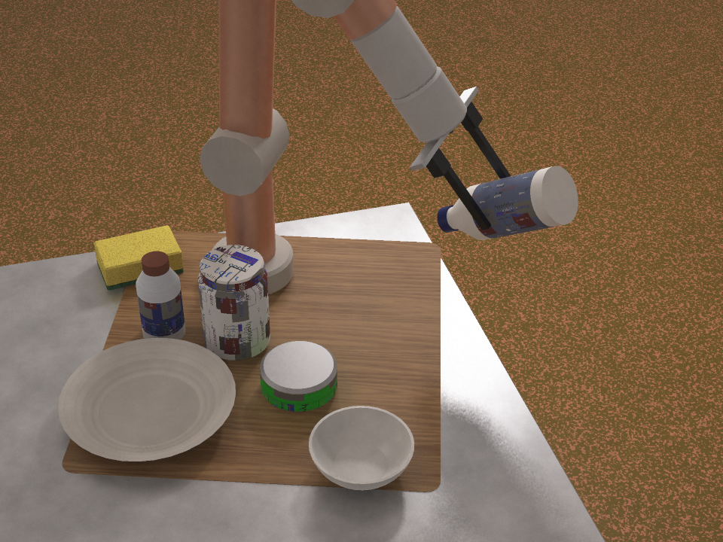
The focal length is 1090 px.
- Measure the bottle seen at (516, 205) to the can seen at (298, 376), straight line. Report lengths in centimeters.
= 29.7
- Measure the jar seen at (234, 302) to the plate seen at (147, 399), straight line. Report lengths in centimeters.
= 14.3
- Measure pixel (111, 227) to pixel (240, 306), straight line. Report lengths in centimeters.
= 135.8
- Measure pixel (159, 273) to pixel (282, 217), straight line. Report lengths in centimeters.
= 130.8
- Measure pixel (386, 114) to pixel (236, 322), straight line. Report lengths in centimeters.
= 176.3
- For this image, determine the depth of the plate seen at (147, 399). Report lengths in centimeters.
= 119.4
- Give the depth of the can seen at (298, 376) relative to the camera. Report lengths in centimeters.
= 118.1
